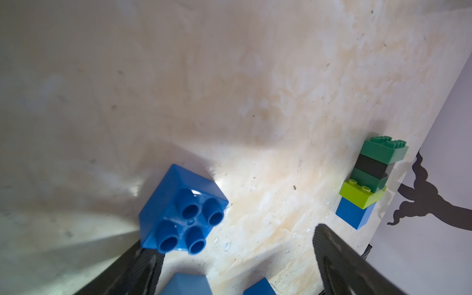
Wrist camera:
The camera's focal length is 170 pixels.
Operator: how to center the jaws on the square blue studded plastic brick at pixel (184, 212)? left or right, up or down, how much
A: right: 2 centimeters, then down: 3 centimeters
B: left: 2 centimeters, then down: 3 centimeters
C: left: 2 centimeters, then up: 3 centimeters
D: right: 2 centimeters, then up: 3 centimeters
Robot: C
Operator: What's the range from the camera to the square blue studded plastic brick at pixel (184, 212)?
A: 5 centimeters
B: 7 centimeters
Robot: B
